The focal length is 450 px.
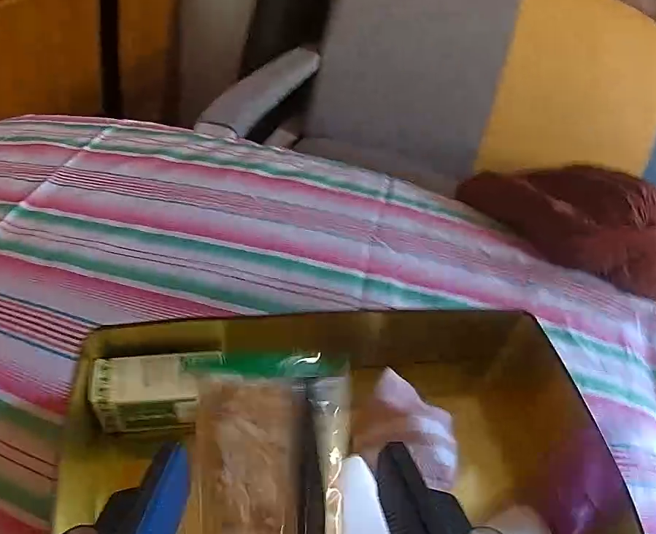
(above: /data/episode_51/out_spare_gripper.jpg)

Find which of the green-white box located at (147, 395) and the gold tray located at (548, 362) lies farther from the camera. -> gold tray
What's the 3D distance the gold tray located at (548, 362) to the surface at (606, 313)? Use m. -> 0.183
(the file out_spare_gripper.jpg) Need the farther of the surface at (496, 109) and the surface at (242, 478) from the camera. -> surface at (496, 109)
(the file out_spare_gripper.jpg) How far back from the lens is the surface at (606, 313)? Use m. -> 0.378
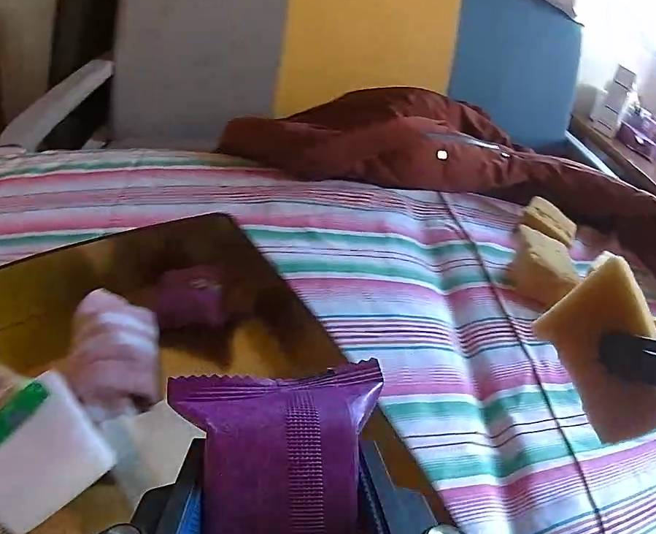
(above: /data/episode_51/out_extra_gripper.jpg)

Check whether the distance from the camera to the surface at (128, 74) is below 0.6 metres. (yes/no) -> no
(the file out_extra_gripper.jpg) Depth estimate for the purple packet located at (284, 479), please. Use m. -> 0.091
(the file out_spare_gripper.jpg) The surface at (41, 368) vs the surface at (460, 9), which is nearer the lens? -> surface at (41, 368)
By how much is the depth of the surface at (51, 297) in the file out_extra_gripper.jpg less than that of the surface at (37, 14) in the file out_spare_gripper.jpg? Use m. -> 0.361
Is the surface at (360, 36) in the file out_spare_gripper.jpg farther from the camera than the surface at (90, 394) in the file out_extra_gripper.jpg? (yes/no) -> yes
